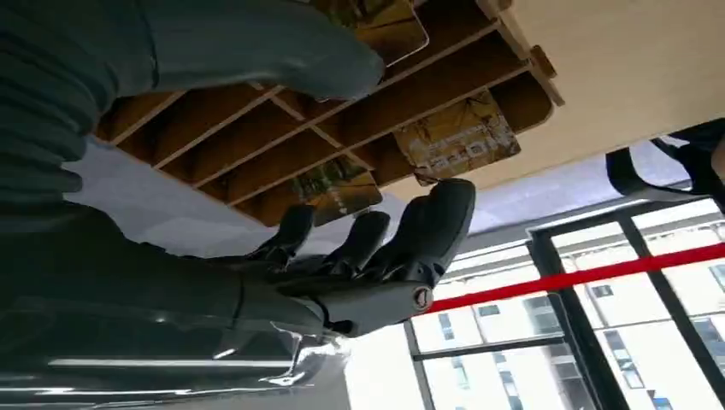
Question: depth of the spot at pixel (479, 157)
Answer: Its depth is about 20.0 cm.

Question: Quick check: how far is the spot at pixel (479, 157) from the spot at pixel (495, 56)?
Answer: roughly 5.1 cm

Question: What's the straight distance from the spot at pixel (259, 115) over to the spot at pixel (532, 105)?
Answer: Around 15.4 cm, point to point.

Question: Could you estimate how far the spot at pixel (495, 56) is from the camera?
Answer: Approximately 18.6 cm.

Question: What is the Euclidean distance between the spot at pixel (408, 164) and the spot at pixel (246, 149)?
Answer: The distance is about 9.5 cm.

Question: How far is the spot at pixel (259, 115) from me, looking through this camera?
Answer: Estimated at 21.9 cm.

Question: So how far away from us is the spot at pixel (532, 105) in this picture?
Answer: About 19.9 cm from the camera.

Question: how far away is the spot at pixel (466, 133) from the camera in this shot
Answer: Approximately 20.4 cm.

